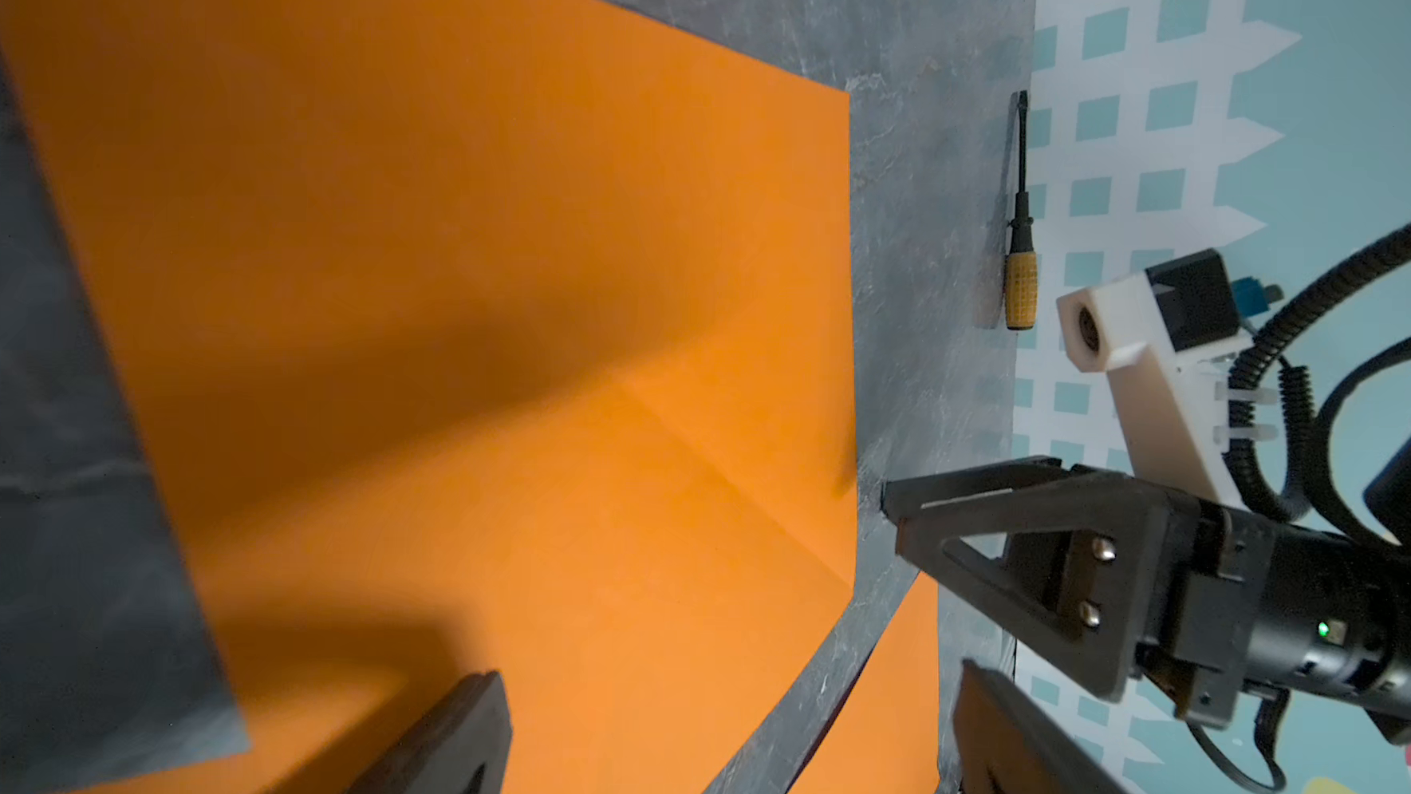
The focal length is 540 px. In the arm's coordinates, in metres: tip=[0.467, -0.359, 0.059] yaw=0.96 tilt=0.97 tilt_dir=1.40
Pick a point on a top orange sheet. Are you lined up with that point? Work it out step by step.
Top orange sheet: pixel (457, 225)
Where the gripper would land if lowered straight down: (580, 636)
Offset right in the picture ≈ -0.025 m
Offset up in the picture ≈ 0.079 m
Picture right, in the arm's axes = (cos(yaw), sin(yaw)) = (cos(0.96), sin(0.96)) = (0.574, 0.819)
Picture up, in the arm's axes = (-sin(yaw), cos(yaw)) = (-0.819, 0.574)
Move = offset right × picture right + offset up × picture up = -0.025 × (0.574, 0.819) + 0.079 × (-0.819, 0.574) = (-0.079, 0.025) m
New position = tip + move = (0.467, -0.359) + (-0.079, 0.025) = (0.388, -0.334) m
Length of the move = √((-0.079)² + 0.025²) = 0.083 m
Lined up (within 0.02 m)? 0.083 ≥ 0.02, so no
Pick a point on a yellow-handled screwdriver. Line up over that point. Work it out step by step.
Yellow-handled screwdriver: pixel (1021, 271)
Where the gripper would land if lowered straight down: (580, 636)
Offset right in the picture ≈ 0.394 m
Offset up in the picture ≈ 0.110 m
Picture right, in the arm's axes = (cos(yaw), sin(yaw)) = (cos(0.96), sin(0.96)) = (0.574, 0.819)
Picture up, in the arm's axes = (-sin(yaw), cos(yaw)) = (-0.819, 0.574)
Move = offset right × picture right + offset up × picture up = 0.394 × (0.574, 0.819) + 0.110 × (-0.819, 0.574) = (0.136, 0.386) m
New position = tip + move = (0.467, -0.359) + (0.136, 0.386) = (0.603, 0.027) m
Length of the move = √(0.136² + 0.386²) = 0.409 m
Lined up before the move (within 0.02 m)? 0.409 ≥ 0.02, so no
